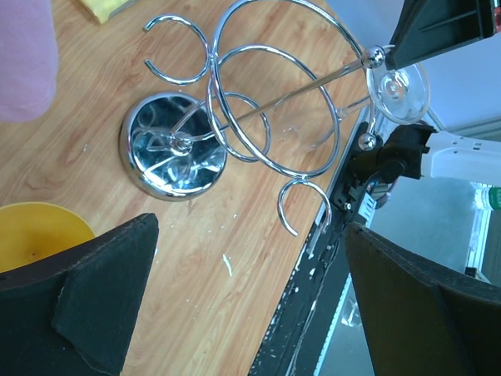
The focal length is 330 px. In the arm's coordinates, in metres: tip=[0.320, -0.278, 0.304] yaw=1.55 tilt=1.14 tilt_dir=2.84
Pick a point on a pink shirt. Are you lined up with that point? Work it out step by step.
Pink shirt: pixel (18, 60)
Spot straight below the gripper: (127, 234)
Offset right in the picture ≈ -0.106 m
Offset up in the picture ≈ 0.089 m
Picture right, in the arm's axes = (cos(yaw), sin(yaw)) = (cos(1.55), sin(1.55)) = (0.021, 1.000)
Picture up, in the arm's axes = (-sin(yaw), cos(yaw)) = (-1.000, 0.021)
Move = offset right × picture right + offset up × picture up = -0.106 × (0.021, 1.000) + 0.089 × (-1.000, 0.021) = (-0.091, -0.104) m
Goal = tip + move = (0.320, -0.278) + (-0.091, -0.104) = (0.229, -0.382) m
Distance to move = √((-0.091)² + (-0.104)²) = 0.138 m
Lined up (within 0.02 m)? 0.138 ≥ 0.02, so no
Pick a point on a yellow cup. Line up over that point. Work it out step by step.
Yellow cup: pixel (21, 234)
Spot straight below the gripper: (127, 234)
Offset right in the picture ≈ -0.100 m
Offset up in the picture ≈ -0.005 m
Picture right, in the arm's axes = (cos(yaw), sin(yaw)) = (cos(1.55), sin(1.55)) = (0.021, 1.000)
Picture up, in the arm's axes = (-sin(yaw), cos(yaw)) = (-1.000, 0.021)
Move = offset right × picture right + offset up × picture up = -0.100 × (0.021, 1.000) + (-0.005) × (-1.000, 0.021) = (0.003, -0.100) m
Goal = tip + move = (0.320, -0.278) + (0.003, -0.100) = (0.323, -0.378) m
Distance to move = √(0.003² + (-0.100)²) = 0.100 m
Lined up to begin with (within 0.02 m)? 0.100 ≥ 0.02, so no
